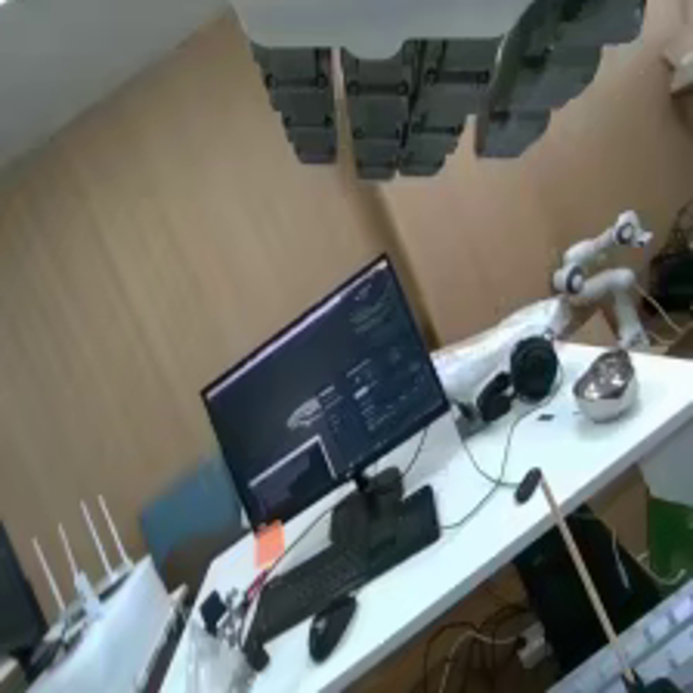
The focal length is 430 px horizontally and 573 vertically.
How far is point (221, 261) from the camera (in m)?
2.704
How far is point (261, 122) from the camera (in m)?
2.663
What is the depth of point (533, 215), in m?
2.673
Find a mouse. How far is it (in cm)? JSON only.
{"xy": [329, 626], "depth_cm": 72.4}
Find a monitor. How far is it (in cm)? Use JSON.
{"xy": [354, 375], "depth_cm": 104.0}
